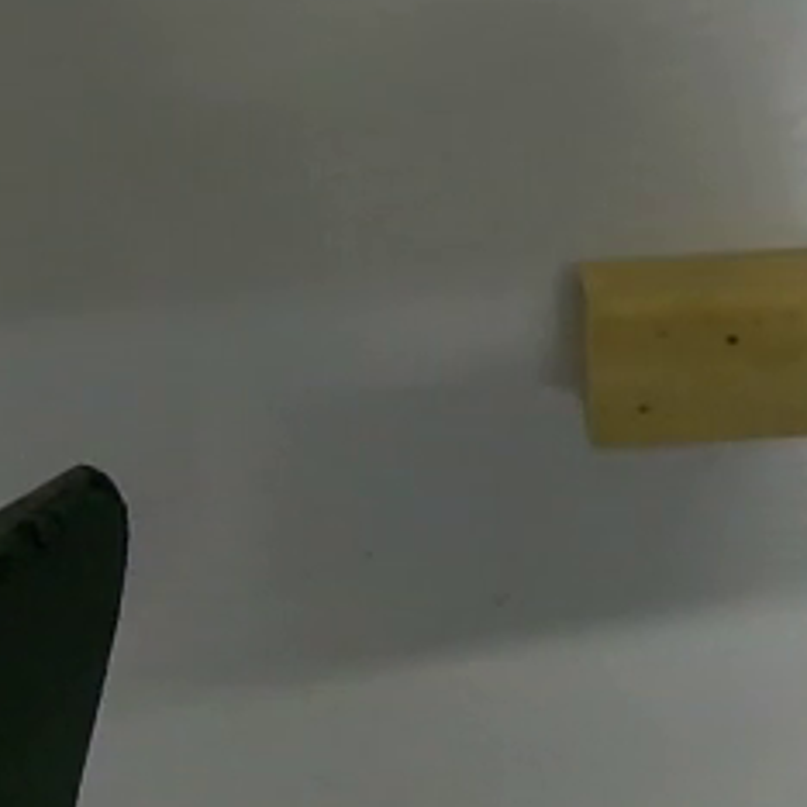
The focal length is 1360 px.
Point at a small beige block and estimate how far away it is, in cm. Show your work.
Position in the image: (719, 346)
Edges: (710, 258), (721, 440)
Size in the image = sqrt((721 - 710)^2 + (440 - 258)^2) = 182 px
Physical size ≈ 2.3 cm
Distance from the camera = focal length * physical size / size in the image = 1360 * 2.3 / 182 = 17.2 cm
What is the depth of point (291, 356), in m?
0.172
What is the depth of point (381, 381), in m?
0.175
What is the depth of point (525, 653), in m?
0.200
